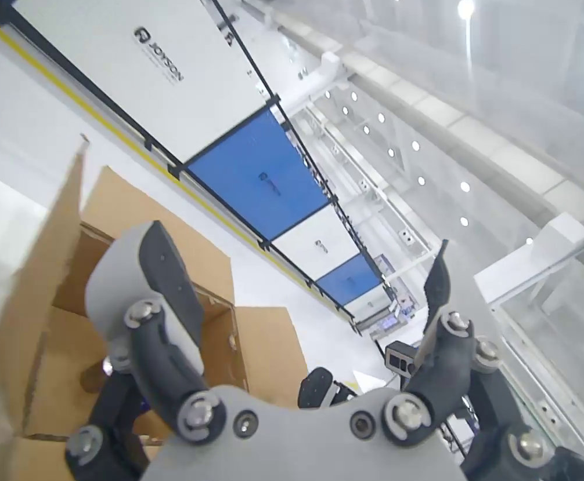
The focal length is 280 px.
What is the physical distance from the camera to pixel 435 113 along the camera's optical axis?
7.99 meters

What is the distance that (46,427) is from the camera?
0.32 meters

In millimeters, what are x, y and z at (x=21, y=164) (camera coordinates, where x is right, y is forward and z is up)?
(-1246, 1245, 349)

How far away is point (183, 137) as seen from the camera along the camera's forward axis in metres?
2.35

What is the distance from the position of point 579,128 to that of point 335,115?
7113 mm

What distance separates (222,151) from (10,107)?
1.47 m

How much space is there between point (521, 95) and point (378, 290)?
251.04 inches

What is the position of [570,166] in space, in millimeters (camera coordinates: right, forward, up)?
(7156, 6341, 1905)

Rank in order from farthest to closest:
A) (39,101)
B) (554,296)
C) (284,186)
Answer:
(554,296) → (284,186) → (39,101)

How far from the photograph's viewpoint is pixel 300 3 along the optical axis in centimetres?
945.7

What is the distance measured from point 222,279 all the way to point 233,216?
2.71 metres

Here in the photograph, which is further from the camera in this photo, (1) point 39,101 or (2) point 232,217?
(2) point 232,217

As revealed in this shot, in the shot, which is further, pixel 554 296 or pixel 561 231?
pixel 554 296

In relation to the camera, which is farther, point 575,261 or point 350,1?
point 350,1

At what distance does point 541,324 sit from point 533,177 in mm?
4330

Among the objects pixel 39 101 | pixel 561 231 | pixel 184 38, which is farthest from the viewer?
pixel 561 231

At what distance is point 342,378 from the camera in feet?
11.95

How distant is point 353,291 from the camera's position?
5533 millimetres

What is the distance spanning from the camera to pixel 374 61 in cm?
905.9

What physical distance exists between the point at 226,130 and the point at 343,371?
133.95 inches

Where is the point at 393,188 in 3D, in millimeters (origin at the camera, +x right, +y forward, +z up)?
(3456, 9257, 1777)

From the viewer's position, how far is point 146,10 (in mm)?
1670

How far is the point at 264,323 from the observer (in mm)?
557
